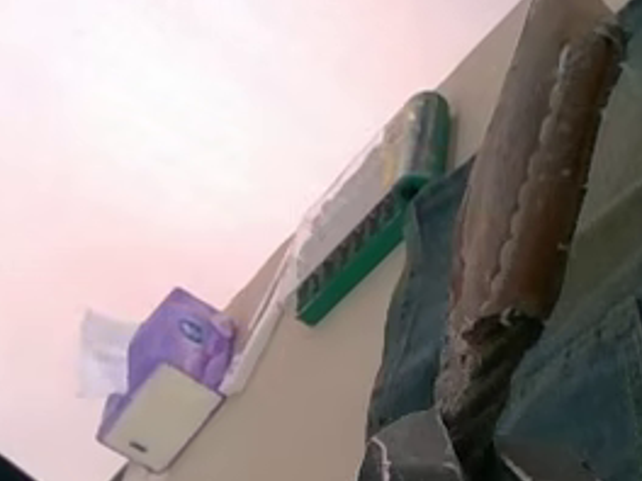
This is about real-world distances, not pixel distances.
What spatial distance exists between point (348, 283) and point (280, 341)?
10.4 cm

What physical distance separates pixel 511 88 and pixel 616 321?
0.25m

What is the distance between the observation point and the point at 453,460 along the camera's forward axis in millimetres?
80

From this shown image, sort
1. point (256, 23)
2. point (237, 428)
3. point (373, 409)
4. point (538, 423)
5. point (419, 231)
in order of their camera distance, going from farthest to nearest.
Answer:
point (256, 23) > point (237, 428) > point (419, 231) > point (373, 409) > point (538, 423)

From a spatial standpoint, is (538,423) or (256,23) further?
(256,23)

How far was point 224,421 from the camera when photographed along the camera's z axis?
71.6cm

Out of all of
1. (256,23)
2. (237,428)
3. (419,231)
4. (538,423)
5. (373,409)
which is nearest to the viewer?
(538,423)

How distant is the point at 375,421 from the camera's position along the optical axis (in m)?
0.45

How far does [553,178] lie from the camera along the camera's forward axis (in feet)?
0.27

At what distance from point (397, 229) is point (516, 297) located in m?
0.52

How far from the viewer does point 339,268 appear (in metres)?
0.63

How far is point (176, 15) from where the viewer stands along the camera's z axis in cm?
97.5

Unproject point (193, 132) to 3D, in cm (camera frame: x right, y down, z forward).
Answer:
(-13.2, -11.3, 104.7)

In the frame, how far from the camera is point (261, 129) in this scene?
3.348ft

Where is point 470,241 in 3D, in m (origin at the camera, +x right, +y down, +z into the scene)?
(0.014, 0.000, 0.089)

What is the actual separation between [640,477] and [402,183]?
0.35 m

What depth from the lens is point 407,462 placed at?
8.0 centimetres

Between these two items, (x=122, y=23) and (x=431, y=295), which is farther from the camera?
(x=122, y=23)

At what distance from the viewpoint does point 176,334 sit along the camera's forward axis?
0.78 m

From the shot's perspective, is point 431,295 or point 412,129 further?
point 412,129

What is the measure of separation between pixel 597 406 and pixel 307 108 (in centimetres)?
71.5

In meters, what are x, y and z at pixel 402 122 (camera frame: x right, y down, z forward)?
(0.060, -0.082, 0.686)
